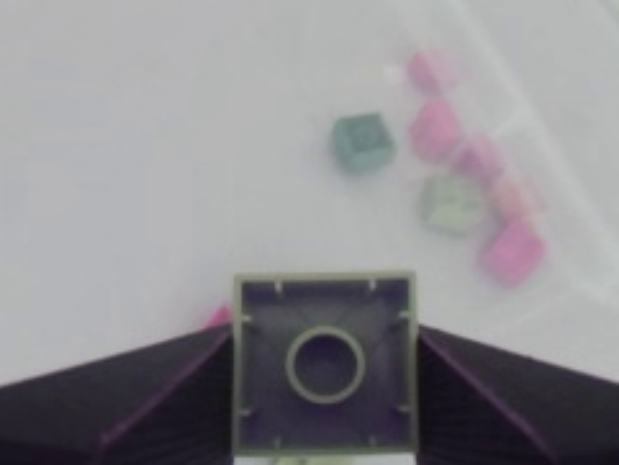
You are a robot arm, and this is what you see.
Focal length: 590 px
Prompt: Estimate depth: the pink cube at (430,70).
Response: 24.7 cm

